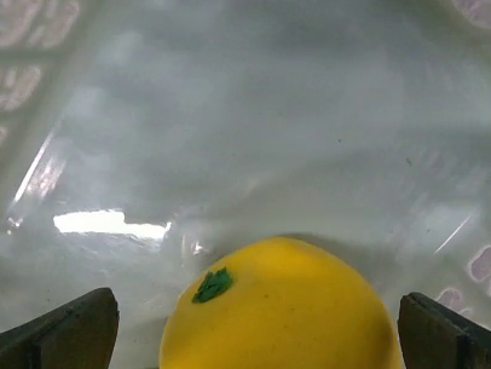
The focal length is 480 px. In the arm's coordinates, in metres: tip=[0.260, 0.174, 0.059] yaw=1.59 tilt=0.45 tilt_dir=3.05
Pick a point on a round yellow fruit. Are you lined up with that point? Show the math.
Round yellow fruit: at (278, 367)
Where the gripper would land: (266, 295)
Offset right in the picture ≈ 0.003 m
Offset up in the picture ≈ -0.008 m
Picture right, in the arm's axes = (cos(yaw), sin(yaw)) = (cos(1.59), sin(1.59)) = (-0.019, 1.000)
Picture up, in the arm's axes = (-sin(yaw), cos(yaw)) = (-1.000, -0.019)
Move = offset right × picture right + offset up × picture up = 0.003 × (-0.019, 1.000) + (-0.008) × (-1.000, -0.019) = (0.008, 0.003) m
New position = tip + move = (0.260, 0.174) + (0.008, 0.003) = (0.268, 0.177) m
Distance to move = √(0.008² + 0.003²) = 0.009 m
Lined up (within 0.02 m)? 0.009 < 0.02, so yes
